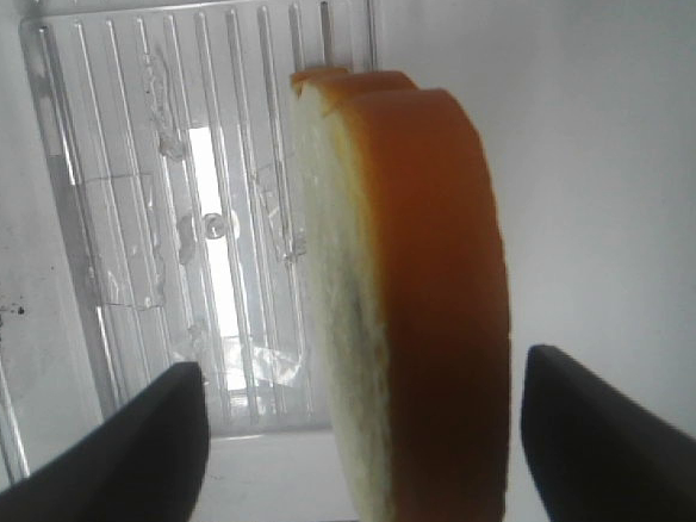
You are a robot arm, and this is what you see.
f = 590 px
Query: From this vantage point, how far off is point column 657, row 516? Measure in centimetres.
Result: ~7.3 cm
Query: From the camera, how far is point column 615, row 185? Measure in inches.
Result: ~8.6 in
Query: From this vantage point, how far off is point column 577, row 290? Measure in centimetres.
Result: ~23.0 cm
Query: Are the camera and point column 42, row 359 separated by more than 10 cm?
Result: yes
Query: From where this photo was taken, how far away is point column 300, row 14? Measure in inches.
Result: ~8.1 in
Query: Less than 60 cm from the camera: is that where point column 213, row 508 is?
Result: yes
